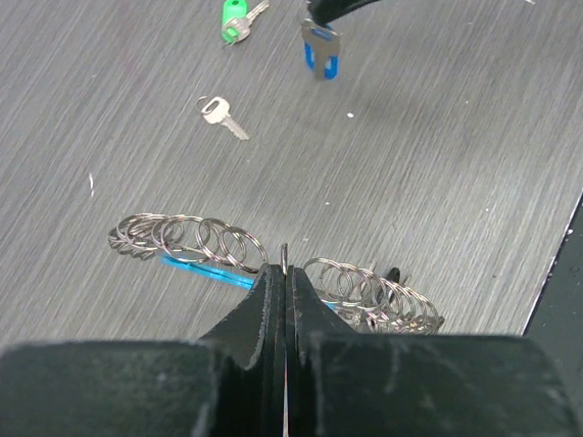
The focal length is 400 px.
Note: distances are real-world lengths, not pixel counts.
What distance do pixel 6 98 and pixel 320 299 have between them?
0.435m

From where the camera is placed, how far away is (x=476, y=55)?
1.116ft

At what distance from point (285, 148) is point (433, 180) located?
12.4cm

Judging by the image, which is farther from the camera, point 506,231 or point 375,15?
point 375,15

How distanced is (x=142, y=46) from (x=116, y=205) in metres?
0.160

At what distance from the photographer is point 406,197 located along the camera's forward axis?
0.320 meters

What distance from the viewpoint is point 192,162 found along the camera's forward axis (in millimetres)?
352

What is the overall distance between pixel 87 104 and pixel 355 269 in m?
0.295

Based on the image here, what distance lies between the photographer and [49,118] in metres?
0.384

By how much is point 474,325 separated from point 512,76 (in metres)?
0.207

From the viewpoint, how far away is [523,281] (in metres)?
0.294

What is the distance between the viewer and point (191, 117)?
363mm

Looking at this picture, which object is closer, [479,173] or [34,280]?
[479,173]

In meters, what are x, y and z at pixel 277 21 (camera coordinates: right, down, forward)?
(-0.013, -0.183, 0.374)

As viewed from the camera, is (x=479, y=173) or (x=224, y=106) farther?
(x=224, y=106)

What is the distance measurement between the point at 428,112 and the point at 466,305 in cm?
15.9

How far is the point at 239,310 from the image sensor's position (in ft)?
0.317

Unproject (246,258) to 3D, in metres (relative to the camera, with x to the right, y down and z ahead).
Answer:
(-0.036, 0.033, 0.325)

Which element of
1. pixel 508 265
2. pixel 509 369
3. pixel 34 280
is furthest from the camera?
pixel 34 280

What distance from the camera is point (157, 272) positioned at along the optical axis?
0.334 metres

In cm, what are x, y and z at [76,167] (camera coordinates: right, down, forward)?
(-19.8, -4.6, 36.7)

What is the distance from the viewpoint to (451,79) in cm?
33.8

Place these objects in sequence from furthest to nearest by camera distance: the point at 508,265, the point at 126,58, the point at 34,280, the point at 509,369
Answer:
the point at 126,58 → the point at 34,280 → the point at 508,265 → the point at 509,369
